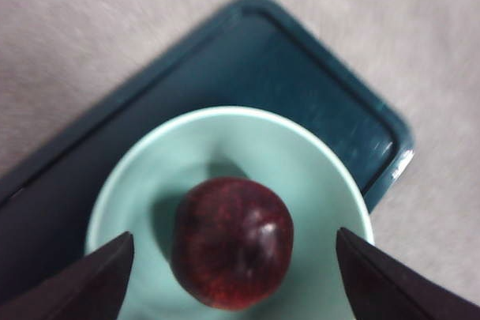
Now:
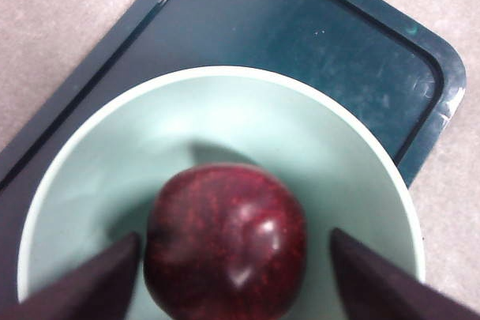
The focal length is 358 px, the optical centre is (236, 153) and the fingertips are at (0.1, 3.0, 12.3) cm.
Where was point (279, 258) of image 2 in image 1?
[278, 250]
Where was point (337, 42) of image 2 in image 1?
[325, 103]
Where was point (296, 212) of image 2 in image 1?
[290, 220]
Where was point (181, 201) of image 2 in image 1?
[213, 199]
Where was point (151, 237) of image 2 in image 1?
[185, 225]
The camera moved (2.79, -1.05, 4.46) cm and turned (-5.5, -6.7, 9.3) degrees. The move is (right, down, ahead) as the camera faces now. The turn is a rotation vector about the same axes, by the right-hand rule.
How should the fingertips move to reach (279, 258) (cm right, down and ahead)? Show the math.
In image 1: (278, 250)
Lens distortion: small
With the camera's turn undone = (278, 250) rotated by (5.5, 6.7, -9.3) degrees = (332, 204)
Disparity in y = 204 - 258 = -54 px
Pixels from centre = 204 - 153 = 51 px
Depth = (focal length · move down - pixels from centre · move ahead) / disparity = (358 · (-1.05) - 51 · 4.46) / (-54) = (-375.9 - 227.46) / (-54) = -603.36 / (-54) = 11.2 cm
Right of the camera = (x - centre x) · depth / focal length = (279 - 236) · 11.2 / 358 = 1.3 cm
Down from the camera = (y - centre y) · depth / focal length = (258 - 153) · 11.2 / 358 = 3.3 cm
From the fingertips = (right, down, depth) - fingertips = (1.3, 3.3, 11.2) - (0.1, 3.0, 12.3) = (1.2, 0.3, -1.1) cm
Between the fingers? yes
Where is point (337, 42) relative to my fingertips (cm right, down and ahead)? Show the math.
In image 1: (325, 103)
Lens distortion: small
With the camera's turn undone = (325, 103) rotated by (5.5, 6.7, -9.3) degrees = (360, 47)
Disparity in x = 360 - 337 = 23 px
Pixels from centre = 360 - 236 = 124 px
Depth = (focal length · move right - pixels from centre · move ahead) / disparity = (358 · 2.79 - 124 · 4.46) / 23 = (998.82 - 553.04) / 23 = 445.78 / 23 = 19.4 cm
Right of the camera = (x - centre x) · depth / focal length = (337 - 236) · 19.4 / 358 = 5.5 cm
Down from the camera = (y - centre y) · depth / focal length = (42 - 153) · 19.4 / 358 = -6.0 cm
From the fingertips = (right, down, depth) - fingertips = (5.5, -6.0, 19.4) - (0.1, 3.0, 12.3) = (5.4, -9.0, 7.1) cm
Between the fingers? no
